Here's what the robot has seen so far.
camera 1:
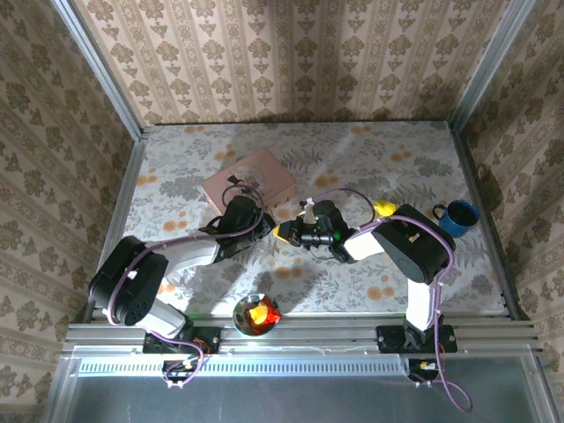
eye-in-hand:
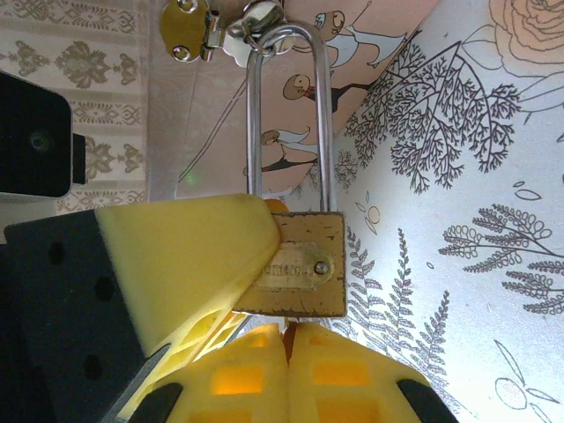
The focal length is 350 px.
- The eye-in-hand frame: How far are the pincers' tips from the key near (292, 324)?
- Roughly 0.4 in.
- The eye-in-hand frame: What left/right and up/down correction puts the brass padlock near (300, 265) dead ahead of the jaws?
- Right by 0.1 in and up by 1.0 in.
